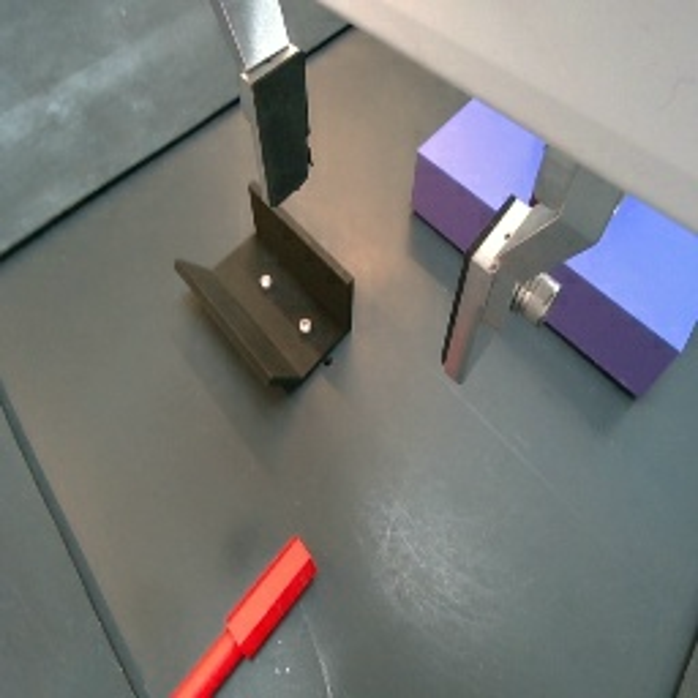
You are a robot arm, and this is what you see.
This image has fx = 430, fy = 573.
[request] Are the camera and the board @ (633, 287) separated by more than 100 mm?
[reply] Yep
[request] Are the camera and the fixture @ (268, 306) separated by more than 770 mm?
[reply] Nope
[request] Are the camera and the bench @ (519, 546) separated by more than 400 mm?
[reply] Nope
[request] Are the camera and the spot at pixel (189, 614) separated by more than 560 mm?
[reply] Nope
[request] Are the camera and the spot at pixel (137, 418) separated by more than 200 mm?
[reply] Yep
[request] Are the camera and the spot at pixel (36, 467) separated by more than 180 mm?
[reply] Yep
